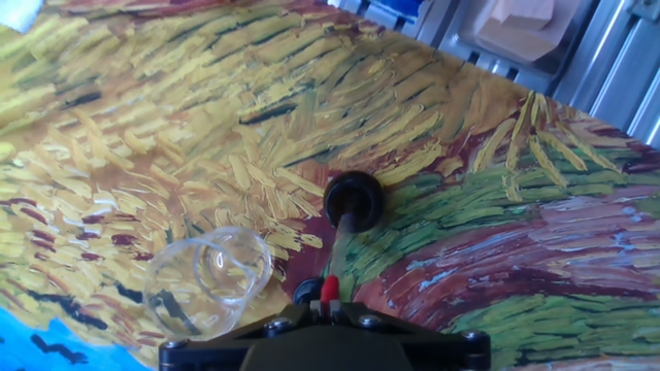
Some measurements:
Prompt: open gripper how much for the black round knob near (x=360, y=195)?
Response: Approximately 50 millimeters.

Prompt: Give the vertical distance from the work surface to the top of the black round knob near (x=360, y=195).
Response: Approximately 96 millimeters.

